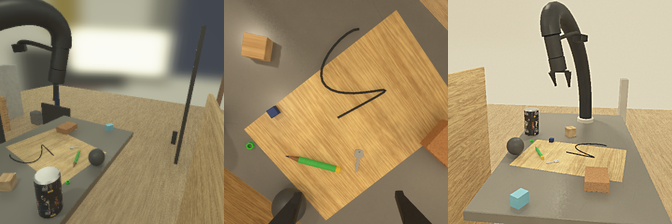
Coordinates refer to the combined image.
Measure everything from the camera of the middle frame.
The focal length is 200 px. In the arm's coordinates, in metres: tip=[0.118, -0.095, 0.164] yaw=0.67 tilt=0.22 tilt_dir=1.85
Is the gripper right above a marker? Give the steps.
Marker: at (315, 164)
Spot straight below the gripper: (337, 127)
Gap right in the picture: about -0.045 m
Gap up in the picture: about -0.071 m
Picture right, in the arm's axes = (cos(yaw), sin(yaw)) = (cos(0.67), sin(0.67)) = (0.784, 0.621)
Picture up, in the arm's axes = (-sin(yaw), cos(yaw)) = (-0.621, 0.784)
Move = gap right * picture right + gap up * picture up = -0.045 * (0.784, 0.621) + (-0.071) * (-0.621, 0.784) = (0.009, -0.084) m
Goal = tip + move = (0.118, -0.095) + (0.009, -0.084) = (0.127, -0.179) m
Distance to move = sqrt(0.009^2 + (-0.084)^2) = 0.084 m
Lined up (within 0.02 m)? 0.084 >= 0.02, so no
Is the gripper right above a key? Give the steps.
Key: at (358, 157)
Spot straight below the gripper: (337, 127)
Gap right in the picture: about 0.044 m
Gap up in the picture: about -0.064 m
Picture right, in the arm's axes = (cos(yaw), sin(yaw)) = (cos(0.67), sin(0.67)) = (0.784, 0.621)
Picture up, in the arm's axes = (-sin(yaw), cos(yaw)) = (-0.621, 0.784)
Move = gap right * picture right + gap up * picture up = 0.044 * (0.784, 0.621) + (-0.064) * (-0.621, 0.784) = (0.074, -0.023) m
Goal = tip + move = (0.118, -0.095) + (0.074, -0.023) = (0.192, -0.118) m
Distance to move = sqrt(0.074^2 + (-0.023)^2) = 0.077 m
Lined up (within 0.02 m)? 0.077 >= 0.02, so no
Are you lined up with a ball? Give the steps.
Ball: at (284, 199)
Spot straight below the gripper: (337, 127)
Gap right in the picture: about -0.102 m
Gap up in the picture: about -0.119 m
Picture right, in the arm's axes = (cos(yaw), sin(yaw)) = (cos(0.67), sin(0.67)) = (0.784, 0.621)
Picture up, in the arm's axes = (-sin(yaw), cos(yaw)) = (-0.621, 0.784)
Move = gap right * picture right + gap up * picture up = -0.102 * (0.784, 0.621) + (-0.119) * (-0.621, 0.784) = (-0.006, -0.157) m
Goal = tip + move = (0.118, -0.095) + (-0.006, -0.157) = (0.112, -0.252) m
Distance to move = sqrt((-0.006)^2 + (-0.157)^2) = 0.157 m
Lined up (within 0.02 m)? 0.157 >= 0.02, so no
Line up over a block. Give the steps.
Block: at (273, 111)
Spot straight below the gripper: (337, 127)
Gap right in the picture: about -0.121 m
Gap up in the picture: about 0.039 m
Picture right, in the arm's axes = (cos(yaw), sin(yaw)) = (cos(0.67), sin(0.67)) = (0.784, 0.621)
Picture up, in the arm's axes = (-sin(yaw), cos(yaw)) = (-0.621, 0.784)
Move = gap right * picture right + gap up * picture up = -0.121 * (0.784, 0.621) + 0.039 * (-0.621, 0.784) = (-0.119, -0.045) m
Goal = tip + move = (0.118, -0.095) + (-0.119, -0.045) = (-0.001, -0.140) m
Distance to move = sqrt((-0.119)^2 + (-0.045)^2) = 0.127 m
Lined up before moving (within 0.02 m)? 0.127 >= 0.02, so no
